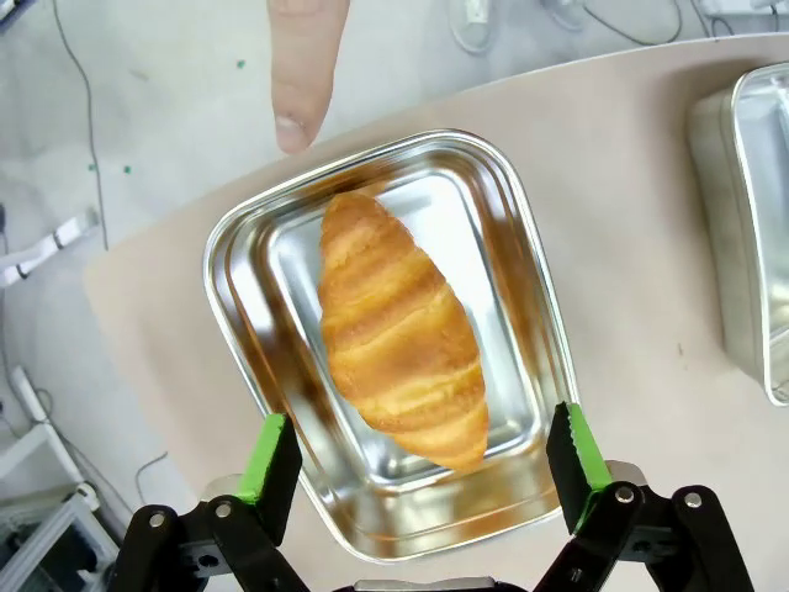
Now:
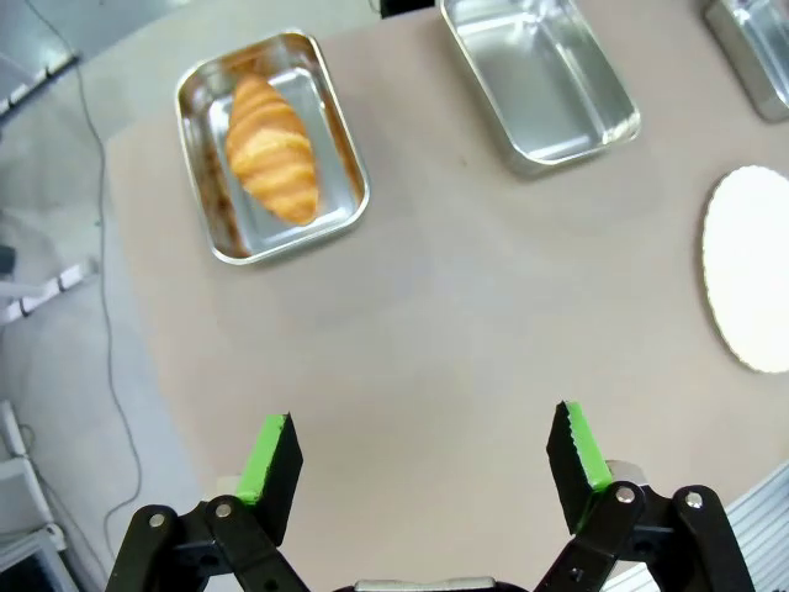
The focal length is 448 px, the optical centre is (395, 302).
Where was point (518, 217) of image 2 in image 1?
[714, 412]
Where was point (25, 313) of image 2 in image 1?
[23, 276]
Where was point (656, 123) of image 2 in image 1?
out of view
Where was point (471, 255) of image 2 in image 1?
[655, 462]
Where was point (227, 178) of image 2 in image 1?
[324, 373]
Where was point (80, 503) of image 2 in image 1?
[109, 462]
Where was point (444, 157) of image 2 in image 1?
[658, 341]
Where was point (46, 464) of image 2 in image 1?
[68, 425]
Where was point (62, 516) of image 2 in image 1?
[91, 473]
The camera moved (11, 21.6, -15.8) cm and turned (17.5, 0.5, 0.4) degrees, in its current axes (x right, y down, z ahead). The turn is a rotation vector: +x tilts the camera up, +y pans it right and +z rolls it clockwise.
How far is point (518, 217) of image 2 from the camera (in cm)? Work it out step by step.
In image 1: (714, 412)
Lens distortion: too large to triangulate
Estimated depth ≈ 36.9 cm
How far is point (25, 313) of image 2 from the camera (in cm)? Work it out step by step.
In image 1: (23, 276)
Lens distortion: too large to triangulate
Estimated depth ≈ 123.8 cm
